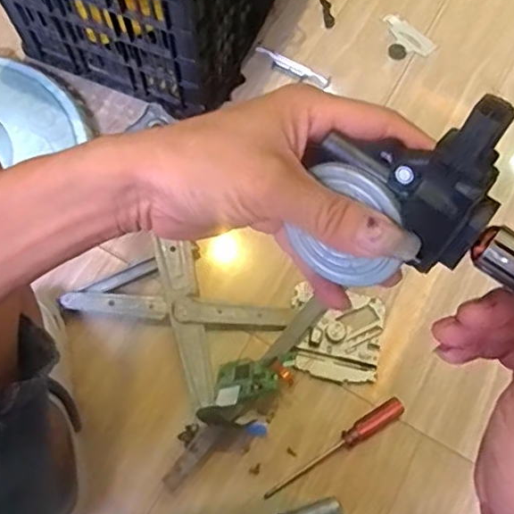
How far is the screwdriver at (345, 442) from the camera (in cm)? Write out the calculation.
Opposite edges: (263, 497), (402, 403)
True span across the view ≈ 20.4 cm
Span in pixels = sqrt((402 - 263)^2 + (497 - 403)^2) = 168 px
Focal length ≈ 590 px
Depth = focal length * true span / span in pixels = 590 * 20.4 / 168 = 71.6 cm
